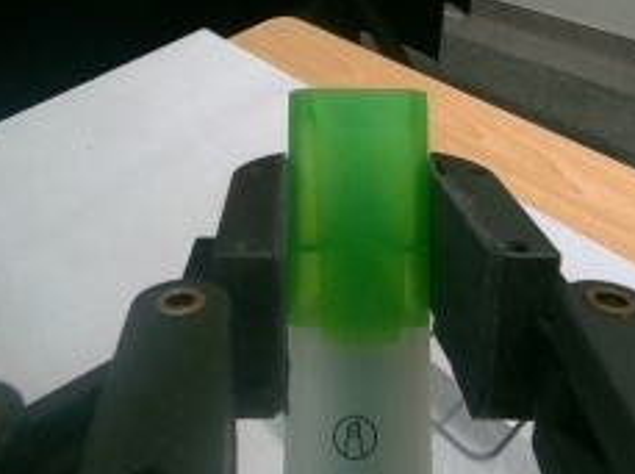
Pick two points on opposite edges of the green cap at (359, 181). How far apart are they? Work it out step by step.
Physical span ≈ 3.5 cm
Opposite edges: (359, 90), (359, 339)
Apparent span = 339 - 90 = 249 px
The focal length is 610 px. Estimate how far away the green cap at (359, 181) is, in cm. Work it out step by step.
Distance = focal length · physical span / apparent span = 610 · 3.5 / 249 = 8.6 cm
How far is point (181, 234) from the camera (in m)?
0.386
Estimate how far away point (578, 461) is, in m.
0.063
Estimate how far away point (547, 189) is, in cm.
41.0
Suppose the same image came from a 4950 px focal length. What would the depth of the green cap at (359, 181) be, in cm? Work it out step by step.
Distance = focal length · physical span / apparent span = 4950 · 3.5 / 249 = 69.6 cm
